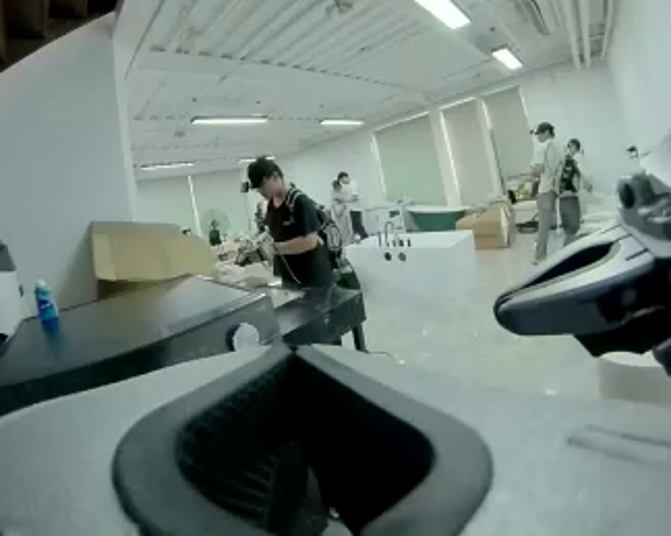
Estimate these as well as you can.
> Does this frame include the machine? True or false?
true
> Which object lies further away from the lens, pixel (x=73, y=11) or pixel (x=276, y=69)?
pixel (x=276, y=69)
